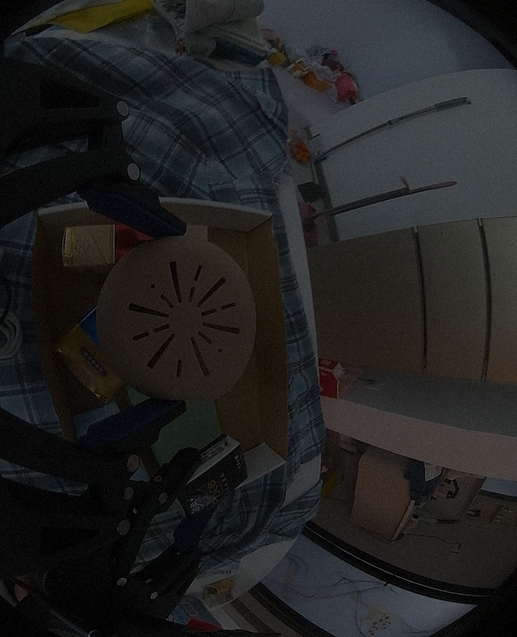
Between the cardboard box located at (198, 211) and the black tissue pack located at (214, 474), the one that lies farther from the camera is the cardboard box.
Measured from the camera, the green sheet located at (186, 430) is 19.7 cm away.
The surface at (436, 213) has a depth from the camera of 88.3 cm.
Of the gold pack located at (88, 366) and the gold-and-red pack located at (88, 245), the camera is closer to the gold-and-red pack.
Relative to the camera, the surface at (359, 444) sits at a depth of 154.2 cm.
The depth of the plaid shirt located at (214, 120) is 17.8 cm.
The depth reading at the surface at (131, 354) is 9.2 cm.
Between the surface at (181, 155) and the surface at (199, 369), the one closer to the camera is the surface at (199, 369).
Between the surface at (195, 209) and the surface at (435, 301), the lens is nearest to the surface at (195, 209).
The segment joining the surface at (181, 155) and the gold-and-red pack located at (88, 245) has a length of 13.3 cm.
